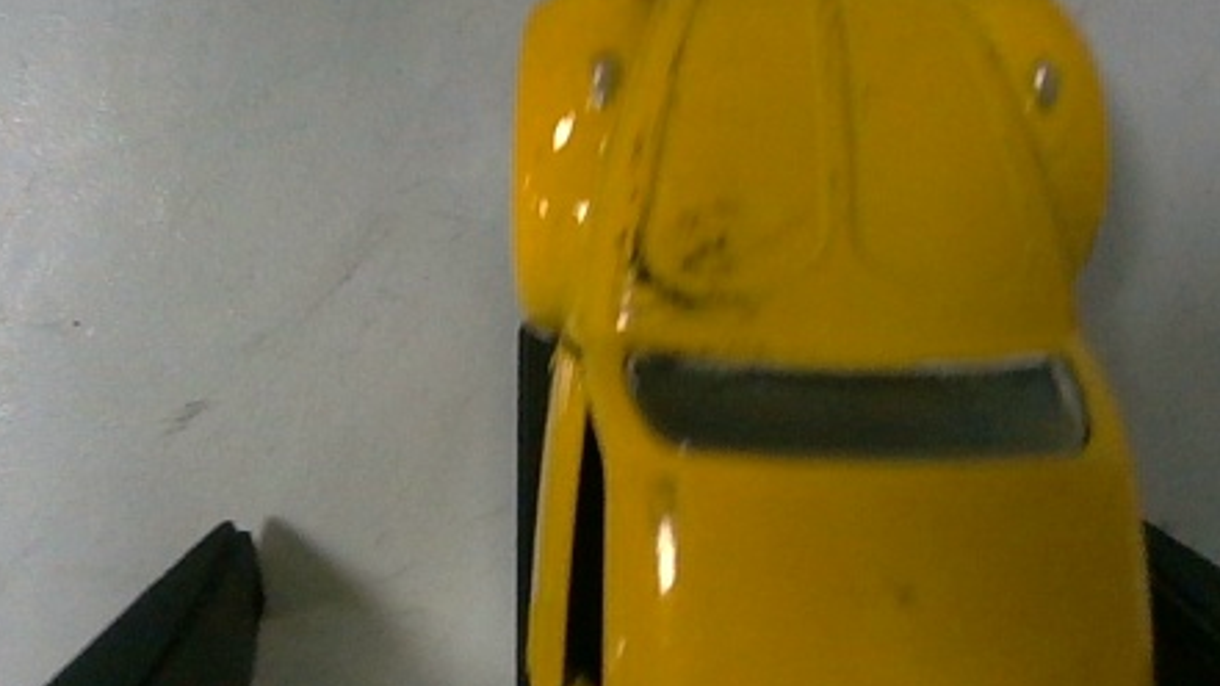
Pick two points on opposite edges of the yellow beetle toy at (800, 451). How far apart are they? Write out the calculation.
Physical size: about 4.8 cm
Edge pixels: (520, 454), (1126, 449)
Apparent size = sqrt((1126 - 520)^2 + (454 - 449)^2) = 606 px
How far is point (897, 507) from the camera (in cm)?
6.8
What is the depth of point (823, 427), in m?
0.072
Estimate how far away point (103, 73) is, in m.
0.100
